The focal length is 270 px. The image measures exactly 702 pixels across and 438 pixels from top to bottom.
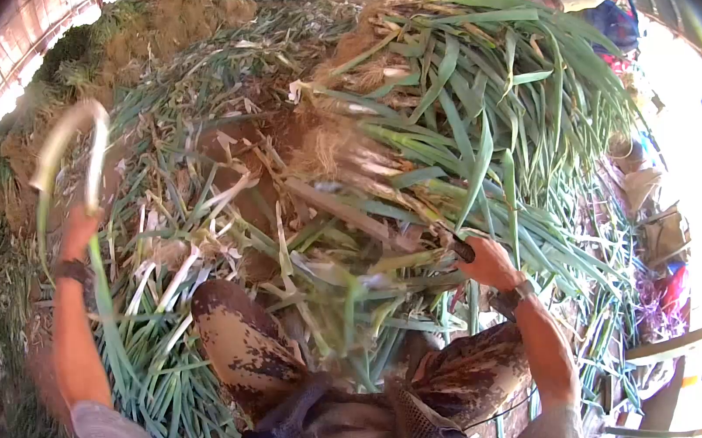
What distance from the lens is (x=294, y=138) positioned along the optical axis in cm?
115.7

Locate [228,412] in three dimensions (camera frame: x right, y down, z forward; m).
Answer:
(-0.411, 0.639, 0.650)

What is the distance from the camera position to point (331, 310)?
84.5 cm

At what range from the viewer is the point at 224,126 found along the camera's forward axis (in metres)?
1.172

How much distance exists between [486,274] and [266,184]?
0.890 meters

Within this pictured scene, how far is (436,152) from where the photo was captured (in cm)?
63.8

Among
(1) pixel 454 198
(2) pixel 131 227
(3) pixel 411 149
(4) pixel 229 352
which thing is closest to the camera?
(4) pixel 229 352

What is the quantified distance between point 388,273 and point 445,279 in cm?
28.4

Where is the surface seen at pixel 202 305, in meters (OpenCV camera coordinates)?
(-0.248, 0.141, 0.381)

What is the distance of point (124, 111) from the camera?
3.980 feet

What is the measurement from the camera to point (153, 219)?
0.838 m

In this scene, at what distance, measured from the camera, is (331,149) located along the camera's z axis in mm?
675

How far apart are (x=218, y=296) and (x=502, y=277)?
48.0cm

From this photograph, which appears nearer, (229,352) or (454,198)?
(229,352)

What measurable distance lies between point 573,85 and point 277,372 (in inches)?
38.21

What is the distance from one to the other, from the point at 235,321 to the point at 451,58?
0.706 m

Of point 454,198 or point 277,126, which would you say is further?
point 277,126

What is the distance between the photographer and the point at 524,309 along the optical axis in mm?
345

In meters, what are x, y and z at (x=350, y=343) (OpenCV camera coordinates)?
(0.000, 0.398, 0.792)

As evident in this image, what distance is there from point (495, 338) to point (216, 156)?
123.8 cm

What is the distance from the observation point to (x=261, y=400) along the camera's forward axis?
1.262ft

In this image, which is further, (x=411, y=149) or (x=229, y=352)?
(x=411, y=149)

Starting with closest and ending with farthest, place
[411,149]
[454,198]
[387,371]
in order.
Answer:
[454,198] → [411,149] → [387,371]
